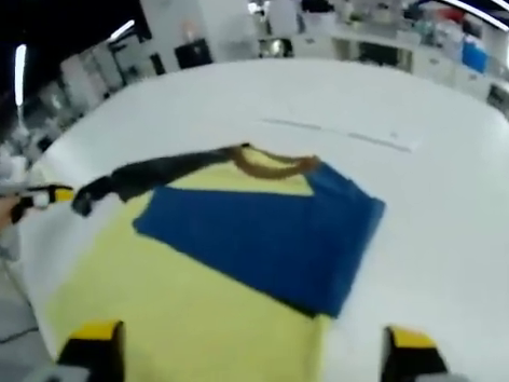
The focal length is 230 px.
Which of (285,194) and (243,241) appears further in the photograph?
(285,194)

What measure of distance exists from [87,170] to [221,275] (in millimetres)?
546

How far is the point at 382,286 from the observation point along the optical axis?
178mm

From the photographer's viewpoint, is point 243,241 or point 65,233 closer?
point 243,241

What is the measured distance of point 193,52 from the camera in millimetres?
2173

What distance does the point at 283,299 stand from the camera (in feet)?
0.604

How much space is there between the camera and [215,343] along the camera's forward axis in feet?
0.548

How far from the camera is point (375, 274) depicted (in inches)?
7.43

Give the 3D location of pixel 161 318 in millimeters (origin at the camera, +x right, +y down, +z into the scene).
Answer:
(-97, 129, 192)

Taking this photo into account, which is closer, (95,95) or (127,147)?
(127,147)

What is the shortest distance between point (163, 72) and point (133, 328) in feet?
11.457

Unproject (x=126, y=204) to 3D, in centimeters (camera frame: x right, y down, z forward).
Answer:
(-21.5, 1.7, 33.9)

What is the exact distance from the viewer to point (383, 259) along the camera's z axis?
198mm

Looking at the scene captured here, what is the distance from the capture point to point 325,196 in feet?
0.879

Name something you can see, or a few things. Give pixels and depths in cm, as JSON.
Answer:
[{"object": "thin pale strip", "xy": [347, 134], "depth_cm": 37.1}, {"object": "yellow garment", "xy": [185, 341], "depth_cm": 17.1}, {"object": "blue rectangular sheet", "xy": [268, 228], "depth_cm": 24.9}, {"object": "brown collar", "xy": [268, 163], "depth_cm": 33.3}]

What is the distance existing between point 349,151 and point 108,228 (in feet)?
1.331

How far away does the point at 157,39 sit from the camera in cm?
238.3

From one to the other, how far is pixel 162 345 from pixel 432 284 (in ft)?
0.918
